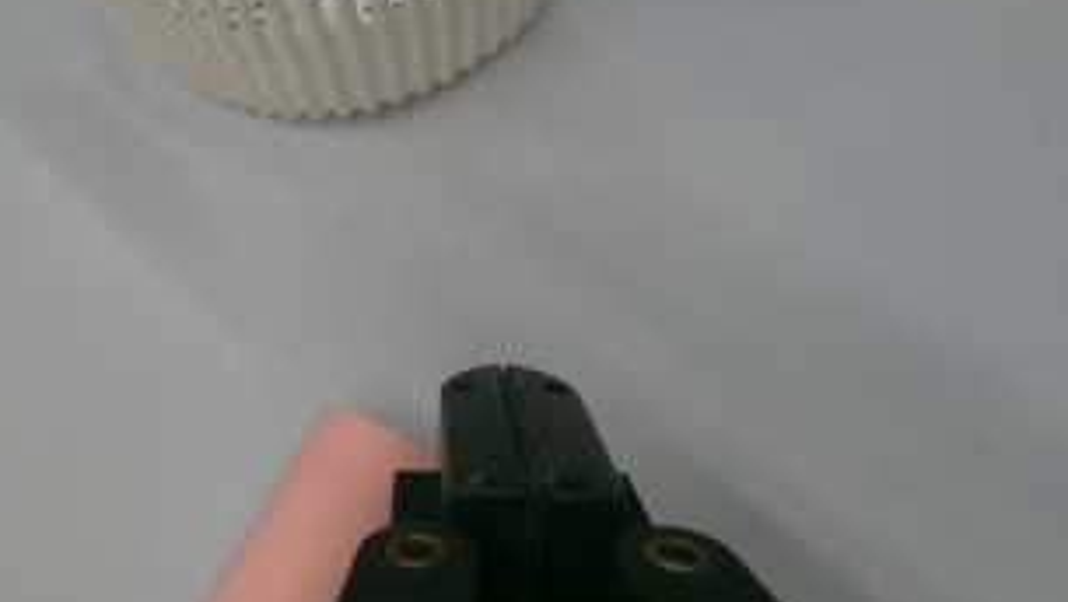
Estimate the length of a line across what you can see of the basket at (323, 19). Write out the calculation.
Actual size ≈ 10.1 cm
Edges: (134, 35), (516, 35)
Size in the image = 516 − 134 = 382 px
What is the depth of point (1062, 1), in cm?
19.3
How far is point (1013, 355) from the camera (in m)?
0.15
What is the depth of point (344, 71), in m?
0.19
